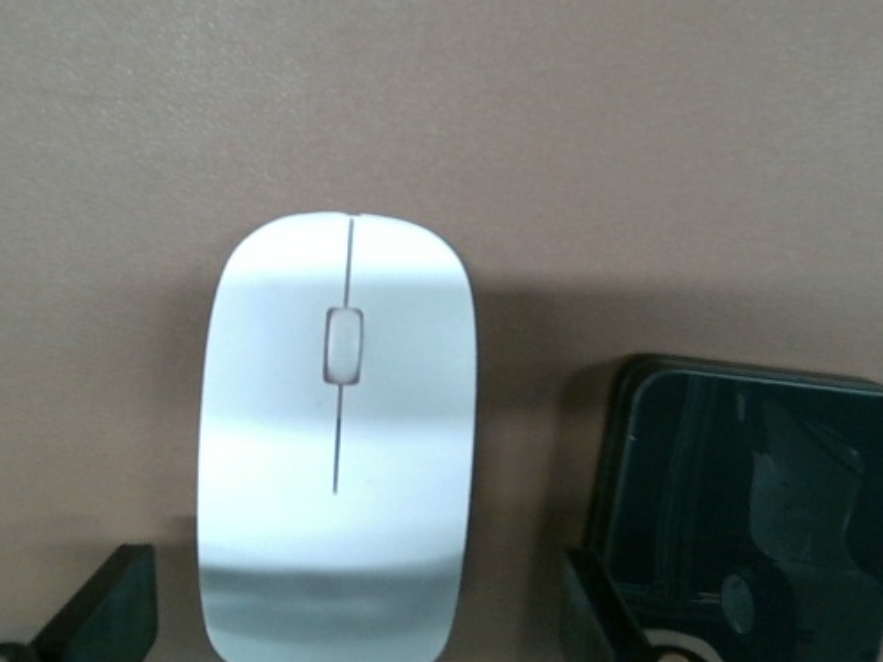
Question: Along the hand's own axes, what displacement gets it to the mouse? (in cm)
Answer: left by 0.3 centimeters, up by 4.3 centimeters, back by 1.6 centimeters

